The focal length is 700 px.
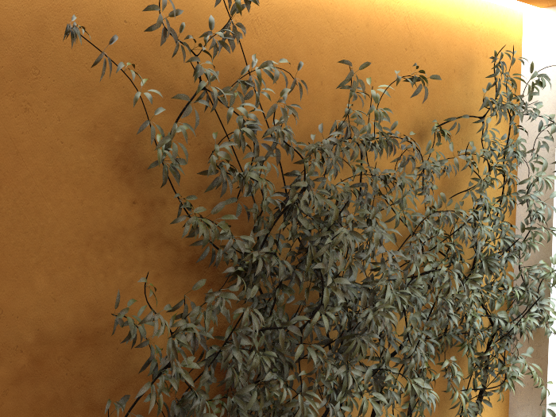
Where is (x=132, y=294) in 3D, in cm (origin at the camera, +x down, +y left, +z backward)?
(35, 59, -286)

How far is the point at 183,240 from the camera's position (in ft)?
9.83

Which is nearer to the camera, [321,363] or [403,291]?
[321,363]

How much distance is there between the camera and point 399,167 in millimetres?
3344

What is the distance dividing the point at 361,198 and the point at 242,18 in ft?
3.26

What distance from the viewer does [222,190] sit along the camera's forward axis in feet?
9.08

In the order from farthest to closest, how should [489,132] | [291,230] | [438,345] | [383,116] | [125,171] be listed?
[489,132], [438,345], [383,116], [291,230], [125,171]

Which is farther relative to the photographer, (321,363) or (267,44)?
(267,44)

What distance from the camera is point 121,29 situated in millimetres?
2764

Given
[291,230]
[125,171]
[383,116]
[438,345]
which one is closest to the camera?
[125,171]

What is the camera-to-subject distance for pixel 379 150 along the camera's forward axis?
335 centimetres

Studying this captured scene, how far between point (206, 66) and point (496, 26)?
2124 mm

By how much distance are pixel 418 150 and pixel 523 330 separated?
1.29 meters

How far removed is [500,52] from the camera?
4.33 meters

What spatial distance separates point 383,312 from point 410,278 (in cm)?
78

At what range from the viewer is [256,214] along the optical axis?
2.96 m

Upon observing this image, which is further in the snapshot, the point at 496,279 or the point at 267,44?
the point at 496,279

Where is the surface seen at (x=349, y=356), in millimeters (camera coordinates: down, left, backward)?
(661, -321, -3200)

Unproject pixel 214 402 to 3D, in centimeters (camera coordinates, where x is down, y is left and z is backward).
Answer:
(77, 26, -282)

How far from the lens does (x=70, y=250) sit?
268cm

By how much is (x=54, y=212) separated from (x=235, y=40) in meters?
1.11

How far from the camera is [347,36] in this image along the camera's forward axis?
3531mm

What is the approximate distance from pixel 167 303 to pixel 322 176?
3.33 feet
